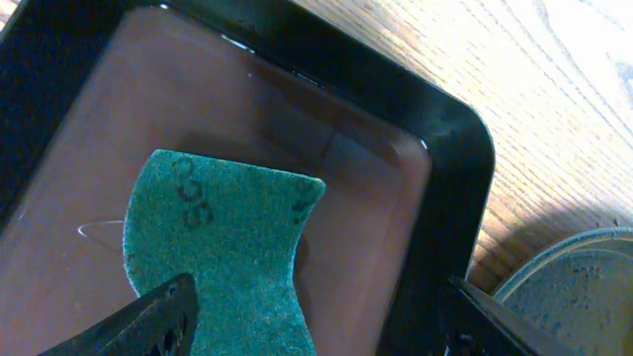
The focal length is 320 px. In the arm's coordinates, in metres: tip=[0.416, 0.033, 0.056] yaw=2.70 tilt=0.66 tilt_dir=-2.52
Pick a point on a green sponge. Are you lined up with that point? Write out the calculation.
Green sponge: at (227, 246)
Going straight down, the gripper lands at: (283, 270)
Gap right in the image: about -0.023 m
Gap up in the image: about 0.010 m
Image right, in the arm's axes = (cos(yaw), sin(yaw)) = (cos(2.70), sin(2.70)) = (-0.904, 0.427)
Image up, in the arm's axes = (-sin(yaw), cos(yaw)) = (-0.427, -0.904)
Move = gap right * image right + gap up * image up = -0.023 * (-0.904, 0.427) + 0.010 * (-0.427, -0.904) = (0.017, -0.019) m
Goal = tip + move = (0.416, 0.033) + (0.017, -0.019) = (0.433, 0.014) m
Distance to move = sqrt(0.017^2 + (-0.019)^2) = 0.025 m
Lined up (within 0.02 m)? 0.025 >= 0.02, so no
